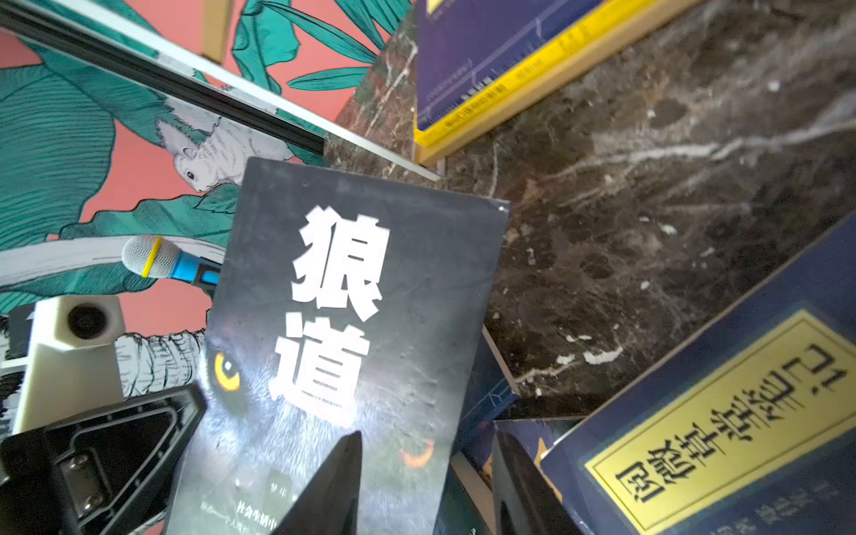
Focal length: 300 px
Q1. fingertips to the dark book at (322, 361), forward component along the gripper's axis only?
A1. 52 millimetres or so.

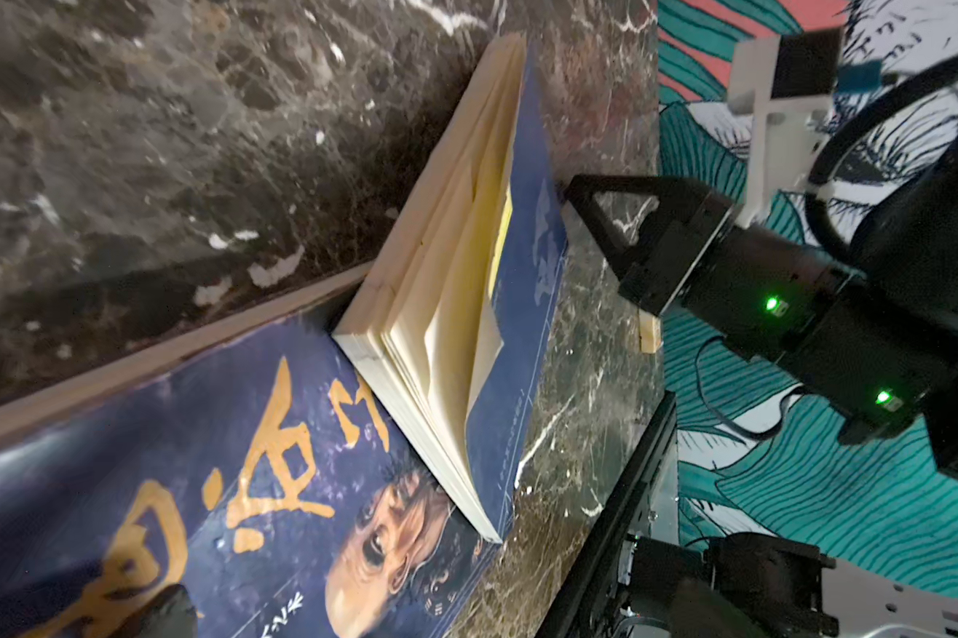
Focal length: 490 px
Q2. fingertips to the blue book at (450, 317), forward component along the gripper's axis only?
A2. 79 millimetres or so.

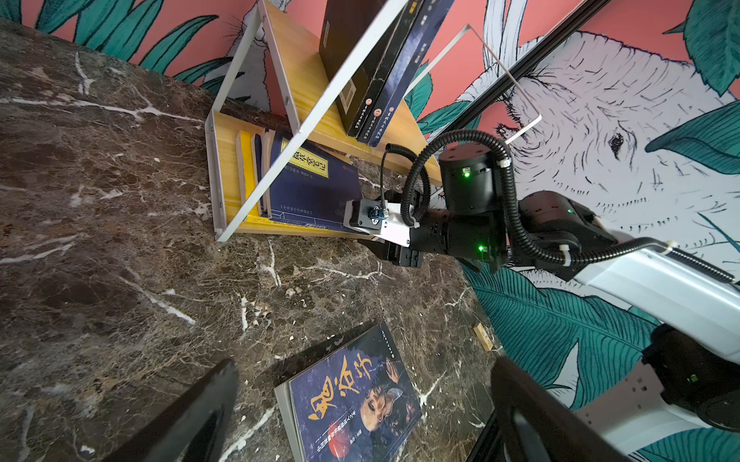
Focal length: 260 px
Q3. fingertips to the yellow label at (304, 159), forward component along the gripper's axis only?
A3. 357 millimetres or so.

